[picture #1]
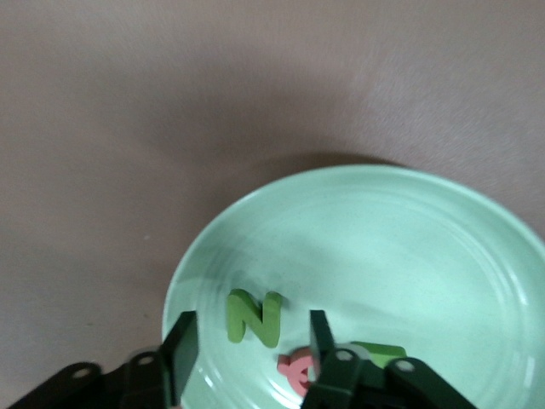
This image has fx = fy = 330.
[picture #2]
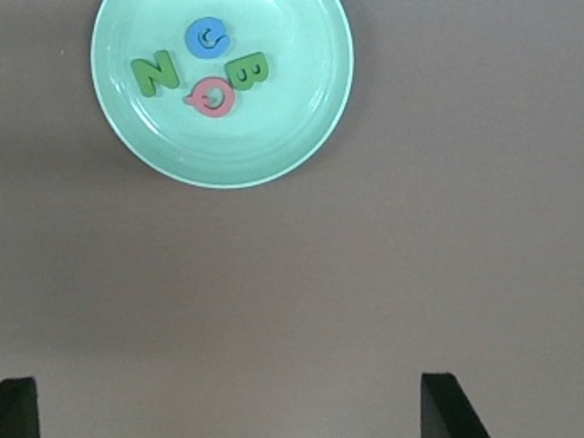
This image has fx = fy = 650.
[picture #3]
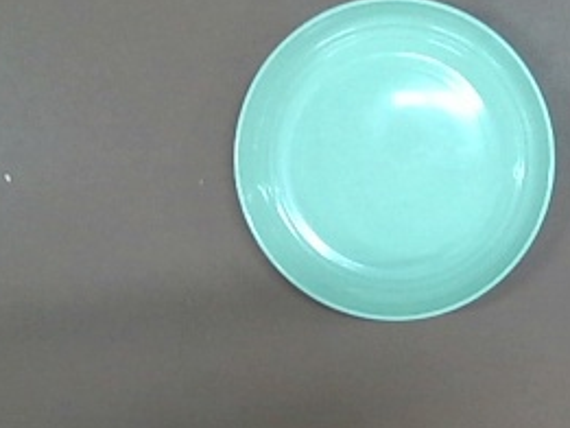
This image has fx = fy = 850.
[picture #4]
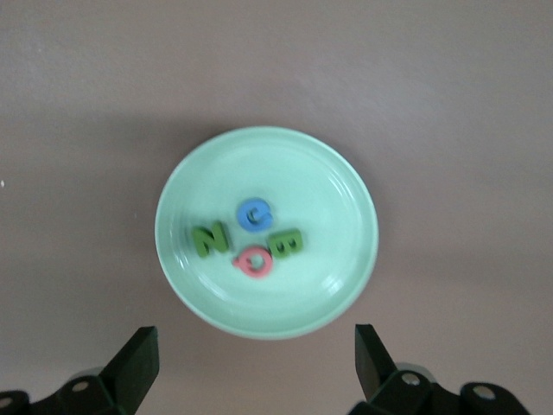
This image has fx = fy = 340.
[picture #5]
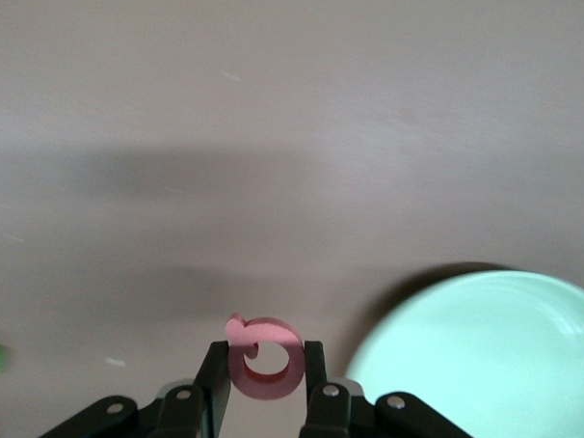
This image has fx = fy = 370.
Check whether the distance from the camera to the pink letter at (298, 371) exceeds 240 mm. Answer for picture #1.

no

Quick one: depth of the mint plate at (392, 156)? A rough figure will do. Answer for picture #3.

The camera is 542 mm from the mint plate at (392, 156).

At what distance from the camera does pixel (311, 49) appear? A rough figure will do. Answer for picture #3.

Estimated at 539 mm.

